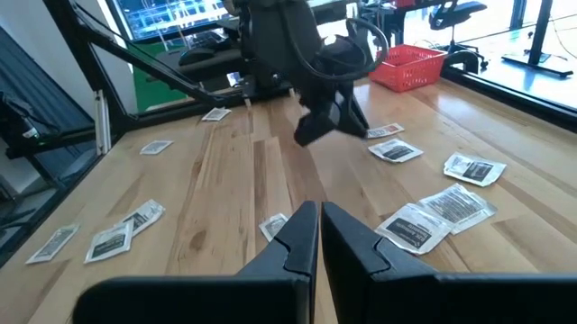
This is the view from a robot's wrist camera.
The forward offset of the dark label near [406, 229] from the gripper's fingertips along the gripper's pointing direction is 0.14 metres.
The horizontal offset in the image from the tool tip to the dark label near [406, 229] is 0.10 metres to the right.
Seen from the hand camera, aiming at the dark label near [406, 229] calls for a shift down.
